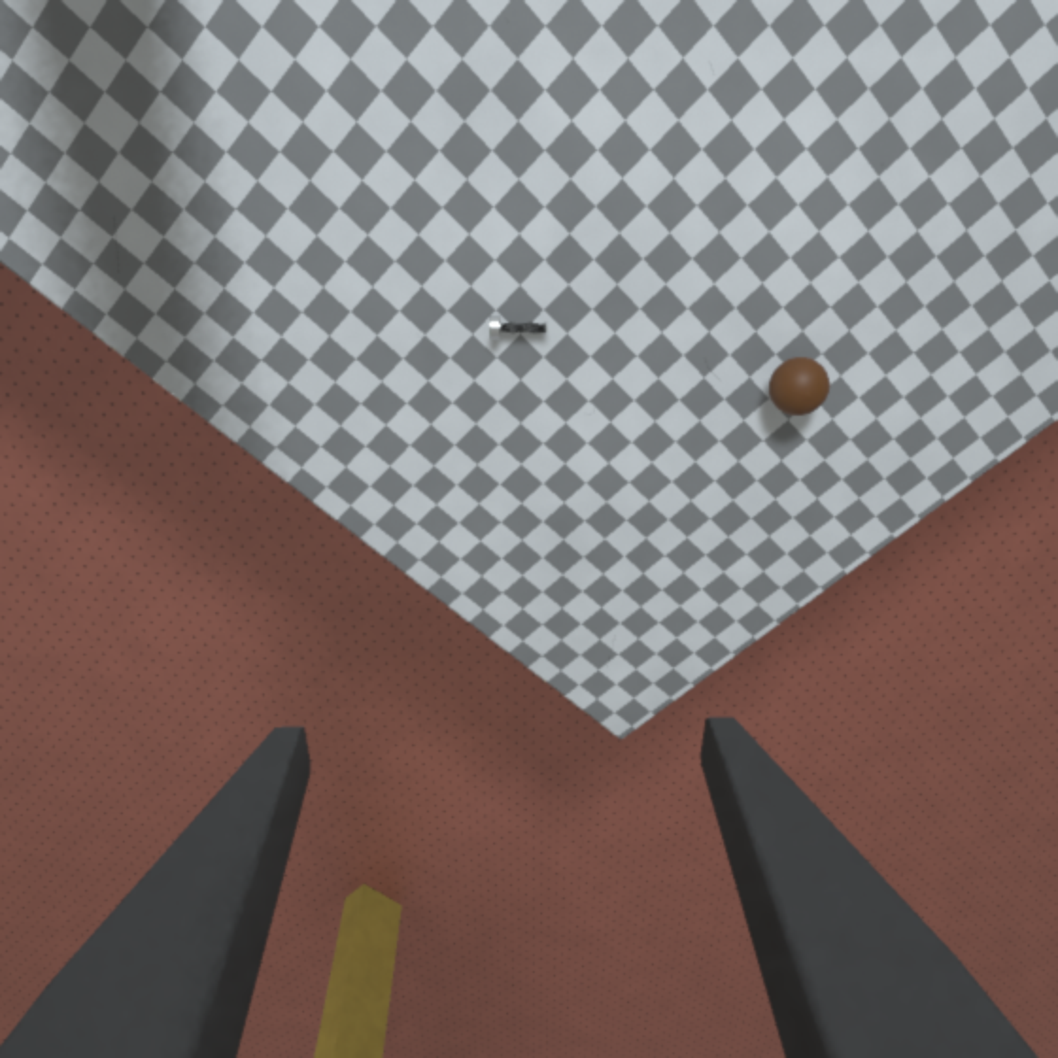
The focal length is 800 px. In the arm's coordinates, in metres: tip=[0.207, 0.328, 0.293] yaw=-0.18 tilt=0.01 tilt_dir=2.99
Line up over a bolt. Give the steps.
Bolt: pixel (512, 327)
Going straight down, the gripper lands at: (505, 300)
Error right in the picture ≈ 0.003 m
Error up in the picture ≈ -0.012 m
Picture right, in the arm's axes = (cos(yaw), sin(yaw)) = (cos(-0.18), sin(-0.18)) = (0.984, -0.179)
Picture up, in the arm's axes = (-sin(yaw), cos(yaw)) = (0.179, 0.984)
Move = error right × picture right + error up × picture up = 0.003 × (0.984, -0.179) + (-0.012) × (0.179, 0.984) = (0.001, -0.012) m
Target = tip + move = (0.207, 0.328) + (0.001, -0.012) = (0.208, 0.316) m
Distance to move = √(0.001² + (-0.012)²) = 0.012 m
Already lined up (within 0.02 m)? 0.012 < 0.02, so yes
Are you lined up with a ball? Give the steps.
Ball: pixel (800, 386)
Going straight down, the gripper lands at: (505, 300)
Error right in the picture ≈ 0.144 m
Error up in the picture ≈ -0.035 m
Picture right, in the arm's axes = (cos(yaw), sin(yaw)) = (cos(-0.18), sin(-0.18)) = (0.984, -0.179)
Picture up, in the arm's axes = (-sin(yaw), cos(yaw)) = (0.179, 0.984)
Move = error right × picture right + error up × picture up = 0.144 × (0.984, -0.179) + (-0.035) × (0.179, 0.984) = (0.135, -0.060) m
Target = tip + move = (0.207, 0.328) + (0.135, -0.060) = (0.342, 0.268) m
Distance to move = √(0.135² + (-0.060)²) = 0.148 m
Lined up (within 0.02 m)? 0.148 ≥ 0.02, so no
